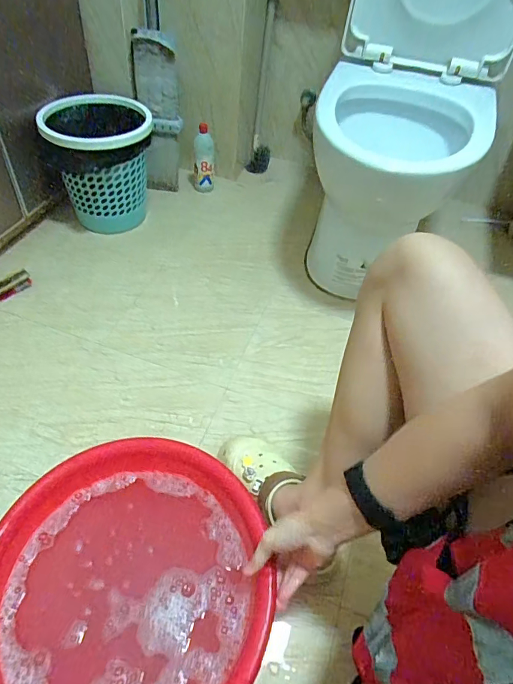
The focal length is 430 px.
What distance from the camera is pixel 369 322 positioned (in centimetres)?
52.8

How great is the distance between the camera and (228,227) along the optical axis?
1.230 meters

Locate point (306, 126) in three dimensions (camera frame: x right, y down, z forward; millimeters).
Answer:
(154, -674, 1348)

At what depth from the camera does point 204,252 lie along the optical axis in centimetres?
112.4

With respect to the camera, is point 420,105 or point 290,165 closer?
point 420,105

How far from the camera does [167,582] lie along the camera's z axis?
0.554 m

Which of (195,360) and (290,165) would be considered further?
(290,165)

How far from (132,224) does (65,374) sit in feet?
1.601

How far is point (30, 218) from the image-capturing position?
109.3 centimetres

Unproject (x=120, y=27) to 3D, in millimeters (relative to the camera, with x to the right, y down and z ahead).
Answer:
(-329, -760, 1015)

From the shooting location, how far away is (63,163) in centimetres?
98.8

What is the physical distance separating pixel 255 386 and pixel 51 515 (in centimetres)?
43.4

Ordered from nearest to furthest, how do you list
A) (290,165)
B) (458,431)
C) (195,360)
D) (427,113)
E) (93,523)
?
(458,431)
(93,523)
(195,360)
(427,113)
(290,165)

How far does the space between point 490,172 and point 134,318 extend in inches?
43.25

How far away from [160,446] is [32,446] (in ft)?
0.906

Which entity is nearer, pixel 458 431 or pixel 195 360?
pixel 458 431

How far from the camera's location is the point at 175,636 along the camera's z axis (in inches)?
20.32

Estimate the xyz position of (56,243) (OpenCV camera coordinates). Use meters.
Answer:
(-0.536, -0.264, 1.117)

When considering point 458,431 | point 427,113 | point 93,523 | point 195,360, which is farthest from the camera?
point 427,113

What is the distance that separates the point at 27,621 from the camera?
0.511m

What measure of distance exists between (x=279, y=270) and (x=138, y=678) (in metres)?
0.870

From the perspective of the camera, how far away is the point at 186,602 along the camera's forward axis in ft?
1.771

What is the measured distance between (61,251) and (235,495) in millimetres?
823
